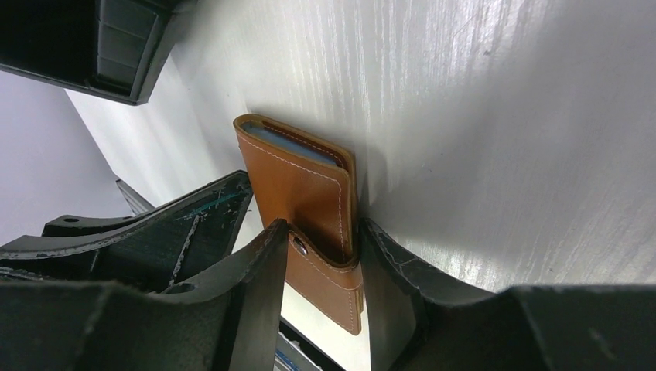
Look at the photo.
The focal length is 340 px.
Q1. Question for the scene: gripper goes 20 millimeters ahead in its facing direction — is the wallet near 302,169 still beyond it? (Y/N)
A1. N

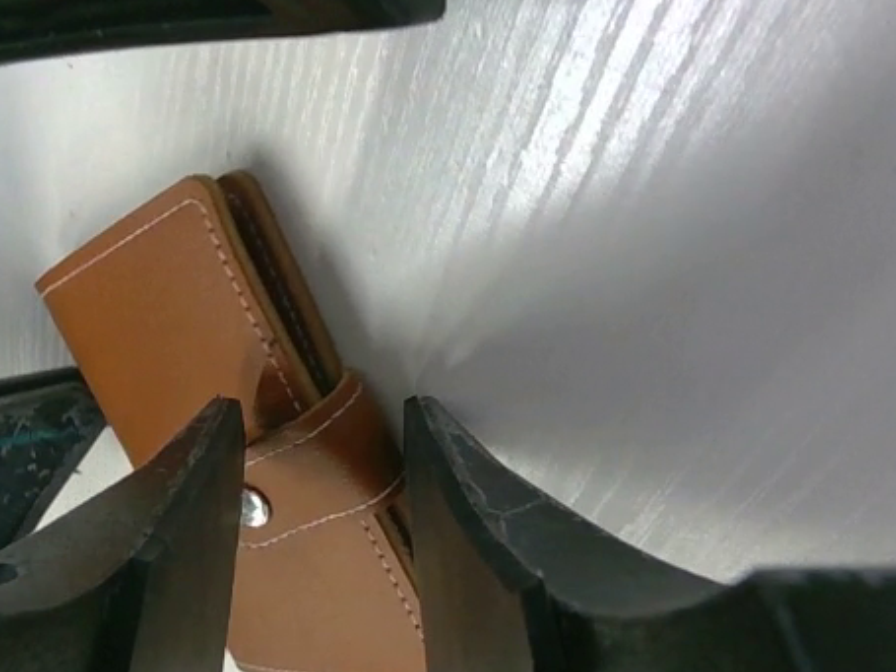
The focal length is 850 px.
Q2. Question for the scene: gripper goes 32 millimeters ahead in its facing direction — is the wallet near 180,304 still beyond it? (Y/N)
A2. N

